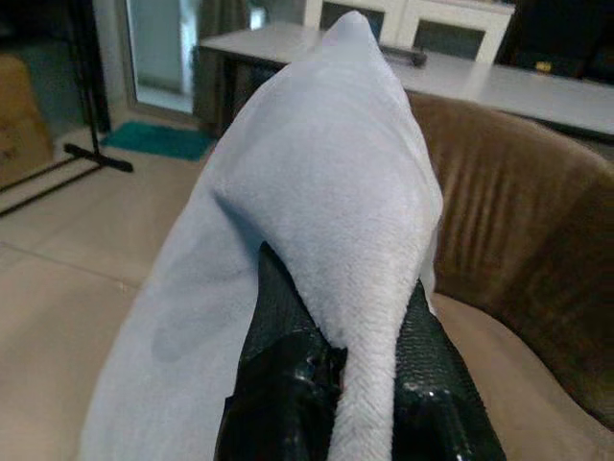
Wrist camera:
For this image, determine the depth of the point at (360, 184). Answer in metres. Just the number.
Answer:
0.070
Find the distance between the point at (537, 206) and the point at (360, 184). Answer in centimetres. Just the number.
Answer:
78.1
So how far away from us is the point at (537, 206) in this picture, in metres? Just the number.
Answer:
0.726
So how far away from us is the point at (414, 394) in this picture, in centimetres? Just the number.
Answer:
5.5
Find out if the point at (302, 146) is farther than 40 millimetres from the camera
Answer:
yes
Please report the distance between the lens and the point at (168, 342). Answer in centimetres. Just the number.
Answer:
11.6
